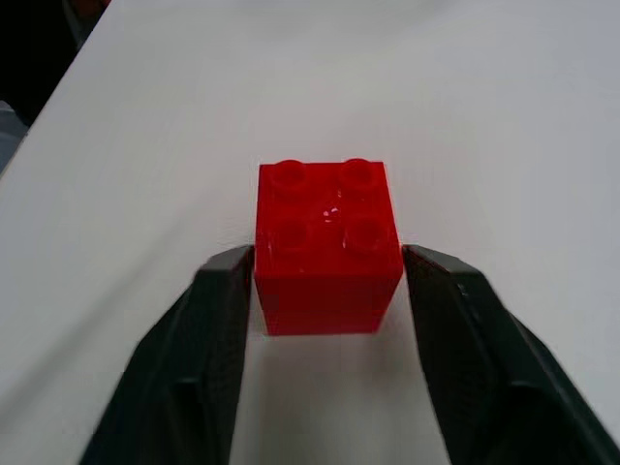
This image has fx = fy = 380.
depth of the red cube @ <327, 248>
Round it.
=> 9 cm.
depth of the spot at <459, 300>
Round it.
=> 7 cm.
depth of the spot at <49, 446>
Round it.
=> 9 cm.
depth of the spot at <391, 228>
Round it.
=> 9 cm.
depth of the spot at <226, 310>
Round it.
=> 7 cm.
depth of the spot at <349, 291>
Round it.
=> 9 cm.
